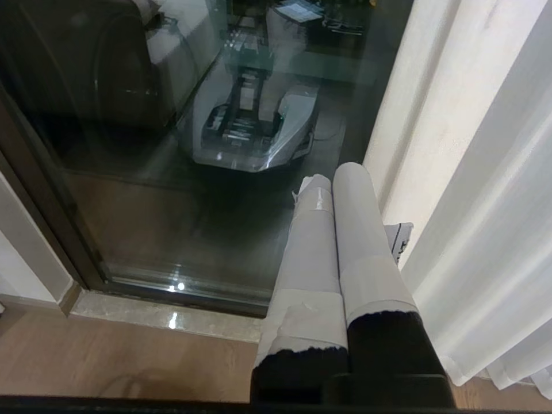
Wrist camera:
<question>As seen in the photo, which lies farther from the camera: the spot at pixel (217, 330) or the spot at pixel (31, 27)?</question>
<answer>The spot at pixel (217, 330).</answer>
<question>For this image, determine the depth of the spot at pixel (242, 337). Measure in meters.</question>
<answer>1.22 m.</answer>
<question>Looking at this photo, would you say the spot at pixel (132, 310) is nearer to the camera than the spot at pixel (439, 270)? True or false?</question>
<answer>False.</answer>
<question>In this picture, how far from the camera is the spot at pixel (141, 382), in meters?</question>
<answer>1.14 m.</answer>
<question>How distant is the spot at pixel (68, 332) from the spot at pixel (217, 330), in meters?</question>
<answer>0.48 m.</answer>
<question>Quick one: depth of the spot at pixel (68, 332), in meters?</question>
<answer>1.24 m.</answer>
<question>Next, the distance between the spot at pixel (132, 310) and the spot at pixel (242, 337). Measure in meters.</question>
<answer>0.39 m.</answer>
